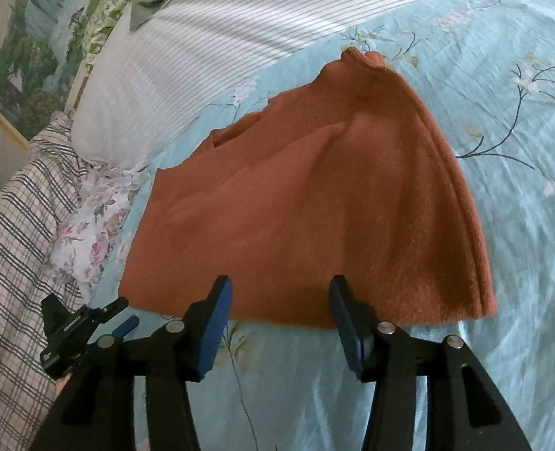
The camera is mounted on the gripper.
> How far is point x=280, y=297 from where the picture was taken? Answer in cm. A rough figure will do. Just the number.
16
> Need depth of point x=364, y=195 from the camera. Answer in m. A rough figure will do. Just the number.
0.15
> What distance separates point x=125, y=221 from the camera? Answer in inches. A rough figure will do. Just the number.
21
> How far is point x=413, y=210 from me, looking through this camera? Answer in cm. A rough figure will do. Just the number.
12
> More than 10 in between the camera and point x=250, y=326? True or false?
False.
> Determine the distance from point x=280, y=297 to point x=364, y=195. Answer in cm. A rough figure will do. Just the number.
9
